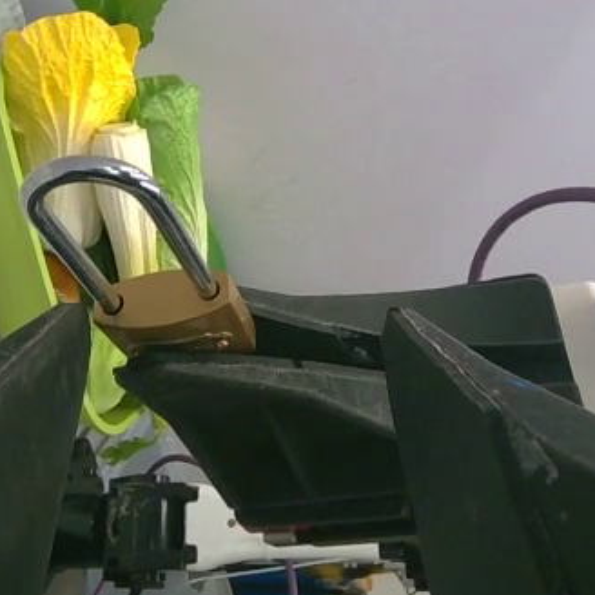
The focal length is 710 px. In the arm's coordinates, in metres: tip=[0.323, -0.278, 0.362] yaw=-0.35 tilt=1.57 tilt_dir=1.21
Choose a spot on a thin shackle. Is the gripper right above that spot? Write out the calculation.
Thin shackle: pixel (80, 167)
Going straight down, the gripper lands at: (212, 326)
Error right in the picture: about -0.052 m
Error up in the picture: about -0.001 m
Picture right, in the arm's axes = (cos(yaw), sin(yaw)) = (cos(-0.35), sin(-0.35)) = (0.939, -0.343)
Picture up, in the arm's axes = (-sin(yaw), cos(yaw)) = (0.343, 0.939)
Move = error right * picture right + error up * picture up = -0.052 * (0.939, -0.343) + (-0.001) * (0.343, 0.939) = (-0.049, 0.017) m
Target = tip + move = (0.323, -0.278) + (-0.049, 0.017) = (0.274, -0.261) m
Distance to move = sqrt((-0.049)^2 + 0.017^2) = 0.052 m
Lined up (within 0.02 m)? 0.052 >= 0.02, so no
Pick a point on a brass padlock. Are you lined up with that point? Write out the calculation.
Brass padlock: pixel (156, 311)
Going straight down, the gripper lands at: (212, 326)
Error right in the picture: about -0.008 m
Error up in the picture: about 0.001 m
Picture right, in the arm's axes = (cos(yaw), sin(yaw)) = (cos(-0.35), sin(-0.35)) = (0.939, -0.343)
Picture up, in the arm's axes = (-sin(yaw), cos(yaw)) = (0.343, 0.939)
Move = error right * picture right + error up * picture up = -0.008 * (0.939, -0.343) + 0.001 * (0.343, 0.939) = (-0.007, 0.004) m
Target = tip + move = (0.323, -0.278) + (-0.007, 0.004) = (0.316, -0.274) m
Distance to move = sqrt((-0.007)^2 + 0.004^2) = 0.008 m
Lined up (within 0.02 m)? 0.008 < 0.02, so yes
